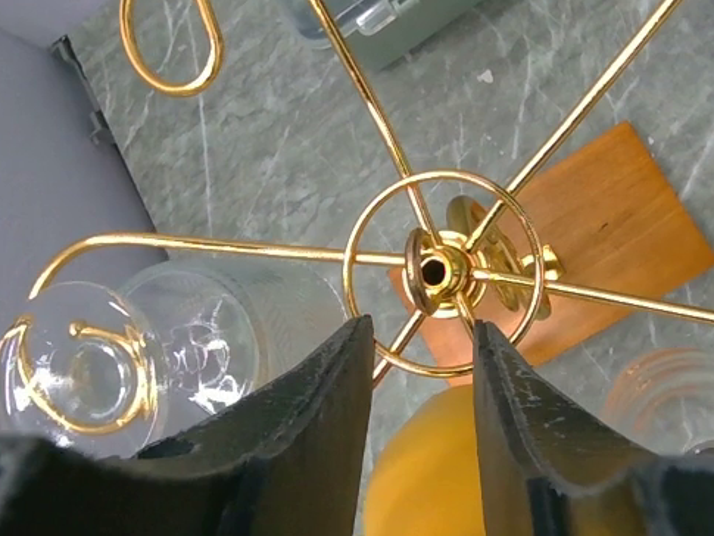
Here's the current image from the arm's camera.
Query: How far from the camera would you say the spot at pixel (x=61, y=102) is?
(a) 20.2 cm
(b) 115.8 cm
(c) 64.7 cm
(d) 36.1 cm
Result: c
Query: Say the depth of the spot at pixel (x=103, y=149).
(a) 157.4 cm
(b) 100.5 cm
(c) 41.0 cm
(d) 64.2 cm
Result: d
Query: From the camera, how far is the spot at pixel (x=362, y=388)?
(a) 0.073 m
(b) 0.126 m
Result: b
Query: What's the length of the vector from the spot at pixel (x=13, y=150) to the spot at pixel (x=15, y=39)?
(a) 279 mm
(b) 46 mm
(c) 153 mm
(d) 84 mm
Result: c
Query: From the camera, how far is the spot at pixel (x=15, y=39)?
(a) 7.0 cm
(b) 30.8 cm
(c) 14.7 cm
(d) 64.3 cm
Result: d
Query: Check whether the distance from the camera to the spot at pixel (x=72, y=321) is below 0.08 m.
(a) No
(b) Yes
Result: a
